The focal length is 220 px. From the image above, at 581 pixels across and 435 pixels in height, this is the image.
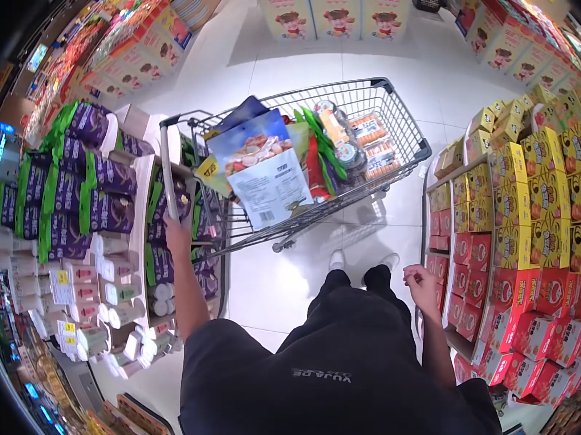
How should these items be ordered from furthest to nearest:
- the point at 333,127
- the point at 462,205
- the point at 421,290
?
the point at 462,205
the point at 333,127
the point at 421,290

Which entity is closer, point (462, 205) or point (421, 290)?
point (421, 290)

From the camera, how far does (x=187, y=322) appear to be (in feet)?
1.237

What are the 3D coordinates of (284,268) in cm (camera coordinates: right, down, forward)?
(-3.9, 33.0, 141.5)

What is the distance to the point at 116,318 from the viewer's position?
24.60 inches

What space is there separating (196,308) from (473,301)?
926 millimetres

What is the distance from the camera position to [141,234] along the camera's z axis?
807 millimetres

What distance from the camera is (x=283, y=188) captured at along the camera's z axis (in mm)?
639

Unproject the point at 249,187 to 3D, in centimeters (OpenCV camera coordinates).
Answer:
(-12.0, -8.7, 64.1)

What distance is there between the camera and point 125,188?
30.28 inches

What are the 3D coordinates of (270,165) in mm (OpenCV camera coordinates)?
(-56, -146, 615)

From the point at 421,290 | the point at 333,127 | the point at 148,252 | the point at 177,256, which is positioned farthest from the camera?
the point at 148,252

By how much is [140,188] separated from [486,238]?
56.22 inches

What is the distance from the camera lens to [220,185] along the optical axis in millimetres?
659

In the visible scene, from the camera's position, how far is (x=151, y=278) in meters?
0.871

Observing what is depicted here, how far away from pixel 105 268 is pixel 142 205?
32.3 centimetres

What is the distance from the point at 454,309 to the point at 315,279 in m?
0.884

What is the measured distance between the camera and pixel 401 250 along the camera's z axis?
126.1 centimetres

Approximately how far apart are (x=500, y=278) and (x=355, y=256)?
92.2cm

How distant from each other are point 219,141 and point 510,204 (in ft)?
2.893

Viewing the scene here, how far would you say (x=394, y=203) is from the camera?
131.8 centimetres

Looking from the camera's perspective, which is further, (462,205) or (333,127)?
(462,205)

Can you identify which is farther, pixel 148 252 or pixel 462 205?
pixel 148 252
